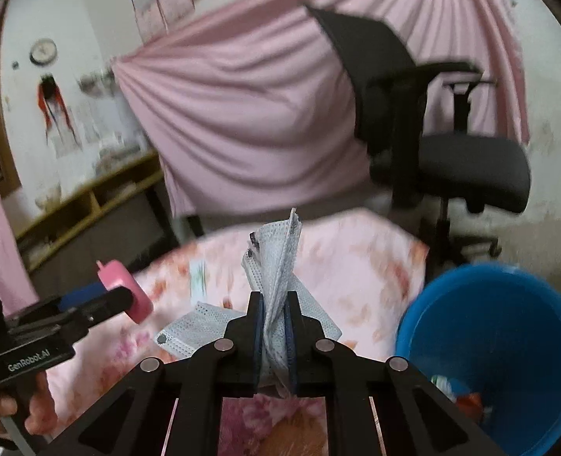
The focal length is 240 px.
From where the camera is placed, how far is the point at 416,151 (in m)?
0.385

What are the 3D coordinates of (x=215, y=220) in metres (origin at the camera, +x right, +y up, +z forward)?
(-0.383, 0.049, 1.385)

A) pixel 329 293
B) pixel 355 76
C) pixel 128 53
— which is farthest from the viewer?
pixel 128 53

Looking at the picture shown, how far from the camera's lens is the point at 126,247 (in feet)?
4.189

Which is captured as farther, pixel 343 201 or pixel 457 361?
pixel 343 201

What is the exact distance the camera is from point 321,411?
0.116 metres

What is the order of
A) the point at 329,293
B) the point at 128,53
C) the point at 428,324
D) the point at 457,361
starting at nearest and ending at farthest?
the point at 329,293 < the point at 428,324 < the point at 457,361 < the point at 128,53

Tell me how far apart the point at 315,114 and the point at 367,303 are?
85.0 cm

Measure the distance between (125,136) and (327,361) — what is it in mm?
1504

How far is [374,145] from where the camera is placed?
683 millimetres

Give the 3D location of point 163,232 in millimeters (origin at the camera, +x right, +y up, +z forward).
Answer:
(-817, -24, 1537)

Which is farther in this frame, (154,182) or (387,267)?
(154,182)

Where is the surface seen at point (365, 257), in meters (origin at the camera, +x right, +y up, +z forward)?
(0.086, -0.030, 0.232)

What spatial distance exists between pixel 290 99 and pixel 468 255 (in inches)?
38.03

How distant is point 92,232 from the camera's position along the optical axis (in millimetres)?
1064

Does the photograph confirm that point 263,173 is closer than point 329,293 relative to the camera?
No

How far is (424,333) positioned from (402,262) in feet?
0.308

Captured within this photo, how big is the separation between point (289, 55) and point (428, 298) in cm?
93.9

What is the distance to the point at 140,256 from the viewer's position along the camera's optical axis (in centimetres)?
132.1

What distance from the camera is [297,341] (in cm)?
7.8

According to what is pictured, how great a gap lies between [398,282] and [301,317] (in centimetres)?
18.7

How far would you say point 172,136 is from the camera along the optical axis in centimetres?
107.2

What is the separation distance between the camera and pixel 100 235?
1.111m
